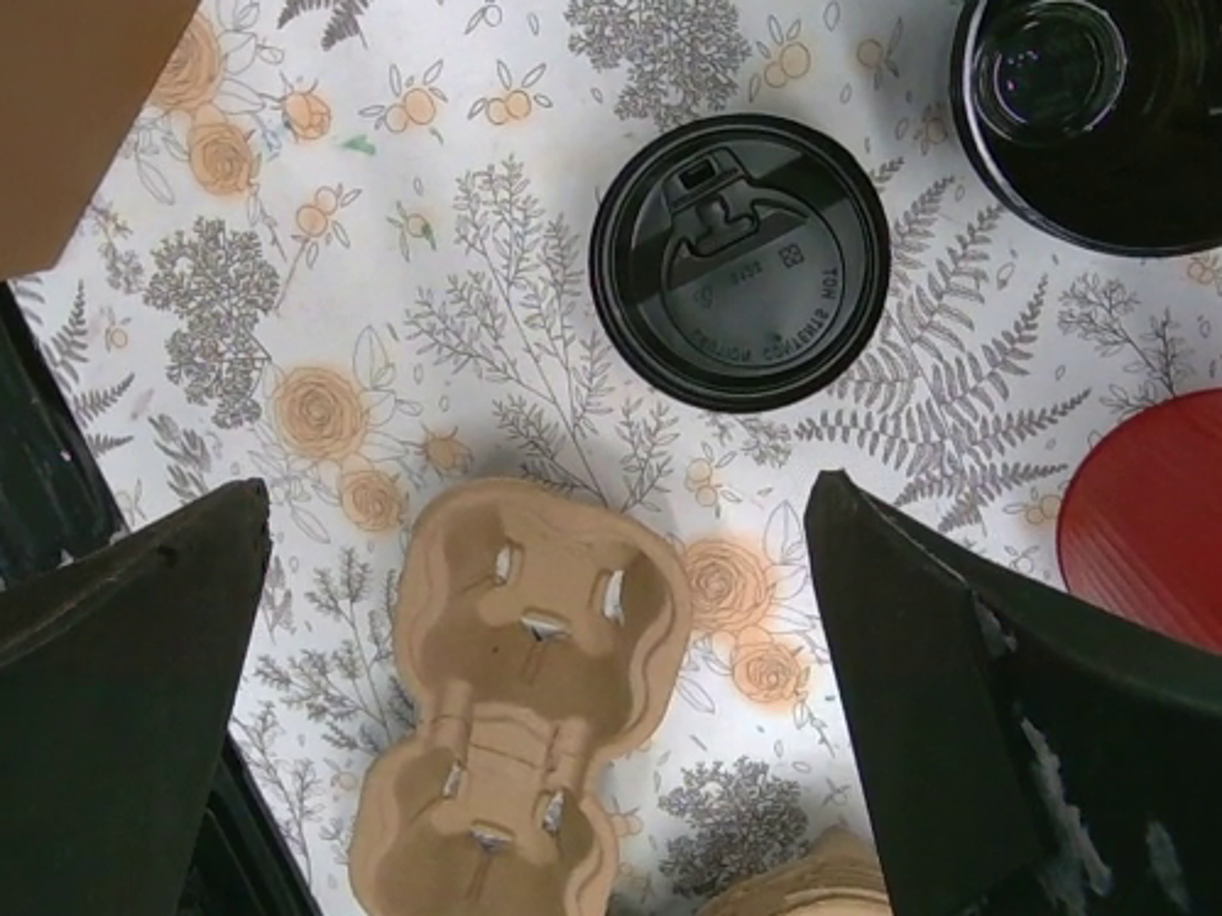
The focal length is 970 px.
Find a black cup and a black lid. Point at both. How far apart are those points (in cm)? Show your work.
Black cup: at (1142, 91), depth ≈ 28.7 cm
Black lid: at (738, 243), depth ≈ 30.5 cm
Offset across the image ≈ 12.6 cm
Depth offset = 30.5 − 28.7 = 1.8 cm
Distance = √(offset across the image² + depth offset²) = √(12.6² + 1.8²) = 12.7 cm
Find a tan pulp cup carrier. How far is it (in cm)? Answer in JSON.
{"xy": [542, 618], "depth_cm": 39.1}
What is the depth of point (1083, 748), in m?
0.073
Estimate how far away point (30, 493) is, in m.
0.431
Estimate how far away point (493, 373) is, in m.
0.371
